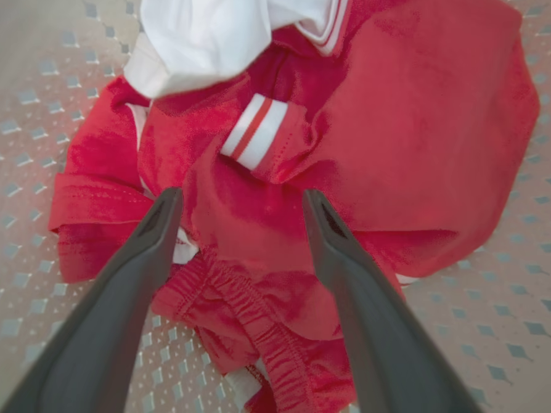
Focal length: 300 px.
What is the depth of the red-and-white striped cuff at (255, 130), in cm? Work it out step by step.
Actual size ≈ 3.3 cm
Endpoints: (237, 161), (274, 100)
Size in the image = √((274 − 237)² + (161 − 100)²) = 71 px
Depth = focal length × actual size / size in the image = 300 × 3.3 / 71 = 13.9 cm
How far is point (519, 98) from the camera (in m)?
0.155
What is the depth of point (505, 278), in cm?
14.4
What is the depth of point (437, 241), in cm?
15.4
